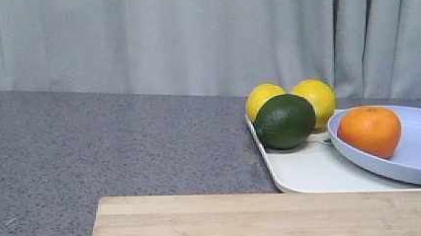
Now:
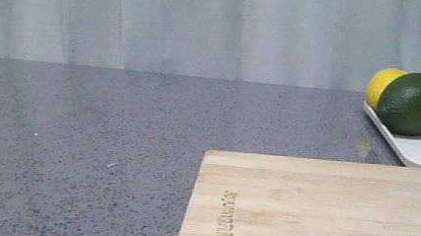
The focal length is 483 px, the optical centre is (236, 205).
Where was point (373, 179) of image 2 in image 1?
[247, 211]
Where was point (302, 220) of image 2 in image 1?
out of view
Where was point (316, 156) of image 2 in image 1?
[203, 184]
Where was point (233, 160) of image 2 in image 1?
[125, 207]
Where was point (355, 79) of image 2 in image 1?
[239, 85]
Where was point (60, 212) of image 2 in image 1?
out of view
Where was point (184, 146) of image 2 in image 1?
[80, 188]
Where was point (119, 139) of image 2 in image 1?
[14, 187]
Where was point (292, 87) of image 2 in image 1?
[181, 97]
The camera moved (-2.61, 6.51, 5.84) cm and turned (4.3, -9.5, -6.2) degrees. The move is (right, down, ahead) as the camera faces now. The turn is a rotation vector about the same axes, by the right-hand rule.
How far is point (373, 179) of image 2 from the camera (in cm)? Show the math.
Match in image 1: (247, 211)
Lens distortion: small
With the camera's turn undone = (247, 211) rotated by (-4.3, 9.5, 6.2) degrees = (326, 253)
Disparity in y = 253 - 179 = 74 px
Pixels from centre = 253 - 205 = 48 px
Depth = (focal length * move down - pixels from centre * move ahead) / disparity = (483 * 6.51 - 48 * 5.84) / 74 = (3144.33 - 280.32) / 74 = 2864.01 / 74 = 38.7 cm
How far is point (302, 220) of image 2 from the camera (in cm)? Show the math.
Match in image 1: out of view, so can't triangulate
Estimated depth ≈ 30.7 cm
